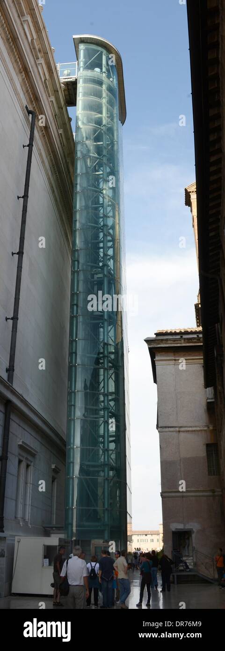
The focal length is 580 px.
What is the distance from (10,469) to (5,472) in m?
1.11

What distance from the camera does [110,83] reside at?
114 feet

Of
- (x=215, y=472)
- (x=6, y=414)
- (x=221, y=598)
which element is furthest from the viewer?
(x=215, y=472)

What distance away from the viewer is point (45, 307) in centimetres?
2712

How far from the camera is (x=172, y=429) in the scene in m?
30.6

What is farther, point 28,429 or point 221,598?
point 28,429

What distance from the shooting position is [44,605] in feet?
44.2

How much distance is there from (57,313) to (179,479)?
34.7 feet

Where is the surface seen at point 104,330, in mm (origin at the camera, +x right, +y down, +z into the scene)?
(-377, 233, 27438)

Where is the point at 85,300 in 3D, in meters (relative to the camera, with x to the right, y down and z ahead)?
(-1.28, -1.18, 27.86)

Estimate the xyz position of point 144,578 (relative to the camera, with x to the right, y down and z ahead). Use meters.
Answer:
(0.87, 6.82, 15.62)

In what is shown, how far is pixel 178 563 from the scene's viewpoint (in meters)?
26.7

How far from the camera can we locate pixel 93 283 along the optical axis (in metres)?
28.6

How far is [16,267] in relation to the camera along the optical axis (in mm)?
21922

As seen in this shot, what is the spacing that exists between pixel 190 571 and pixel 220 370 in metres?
9.38

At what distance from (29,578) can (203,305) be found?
35.5 feet

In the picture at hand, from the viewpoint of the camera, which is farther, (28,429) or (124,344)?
(124,344)

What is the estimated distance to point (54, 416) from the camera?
1099 inches

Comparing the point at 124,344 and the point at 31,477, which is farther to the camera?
the point at 124,344

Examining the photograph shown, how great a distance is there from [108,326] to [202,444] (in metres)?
8.22

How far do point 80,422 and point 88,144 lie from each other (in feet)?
51.4

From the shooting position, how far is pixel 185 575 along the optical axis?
24.4 meters

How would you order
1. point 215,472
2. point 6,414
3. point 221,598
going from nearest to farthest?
point 221,598 → point 6,414 → point 215,472
